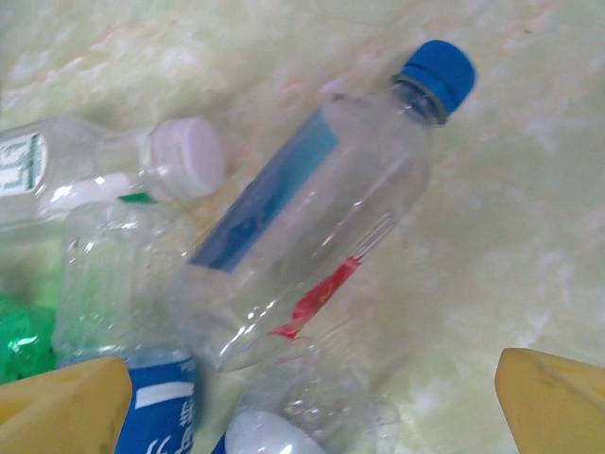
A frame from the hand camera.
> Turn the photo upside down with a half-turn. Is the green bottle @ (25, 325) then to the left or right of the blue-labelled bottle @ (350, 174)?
right
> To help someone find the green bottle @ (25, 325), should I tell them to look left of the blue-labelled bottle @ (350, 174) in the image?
yes
